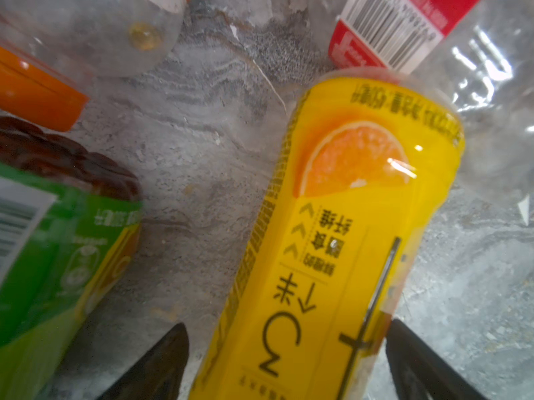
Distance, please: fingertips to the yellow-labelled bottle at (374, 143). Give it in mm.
~79 millimeters
